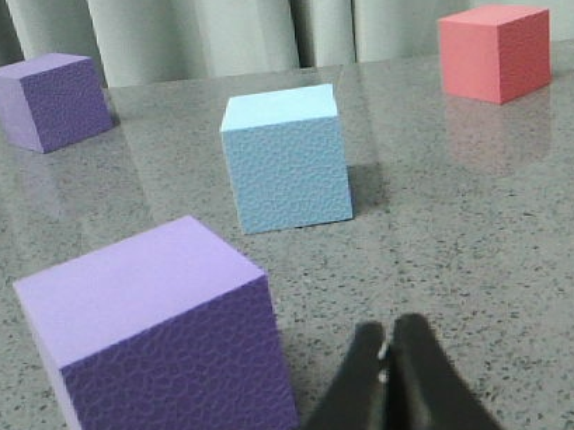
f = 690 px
whats the distance to the purple cube at 155,328 from the gripper fingers
Approximately 0.100 m
